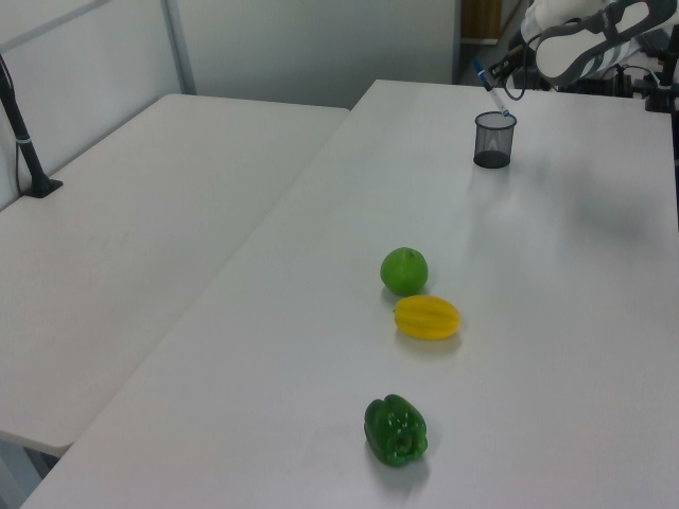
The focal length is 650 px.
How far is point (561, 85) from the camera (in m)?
1.13
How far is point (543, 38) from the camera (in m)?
1.11
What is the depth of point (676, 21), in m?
0.97
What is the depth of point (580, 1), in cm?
111.7
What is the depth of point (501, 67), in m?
1.32
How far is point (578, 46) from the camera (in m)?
1.06
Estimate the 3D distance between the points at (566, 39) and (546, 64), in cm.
5.1
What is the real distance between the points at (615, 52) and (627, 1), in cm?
15.2
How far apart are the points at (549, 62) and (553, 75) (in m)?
0.03
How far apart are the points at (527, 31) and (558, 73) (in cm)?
16.9
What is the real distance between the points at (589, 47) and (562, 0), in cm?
14.0
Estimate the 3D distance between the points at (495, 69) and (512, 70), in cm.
4.1
